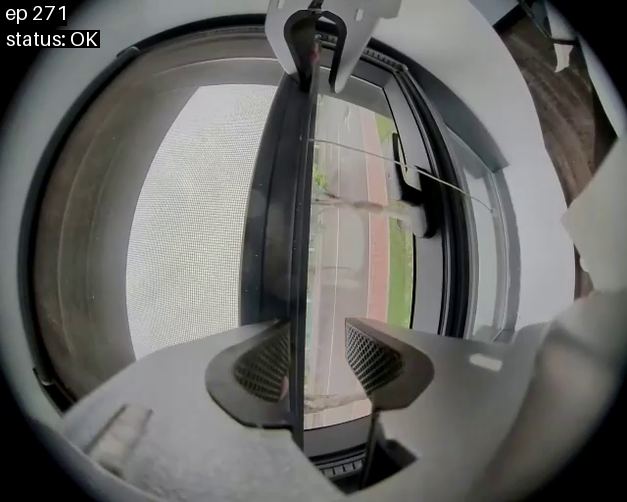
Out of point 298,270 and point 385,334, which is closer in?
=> Point 385,334
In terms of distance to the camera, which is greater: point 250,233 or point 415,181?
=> Point 415,181
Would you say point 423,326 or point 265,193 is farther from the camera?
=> Point 423,326
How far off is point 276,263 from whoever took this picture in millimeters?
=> Approximately 104 mm
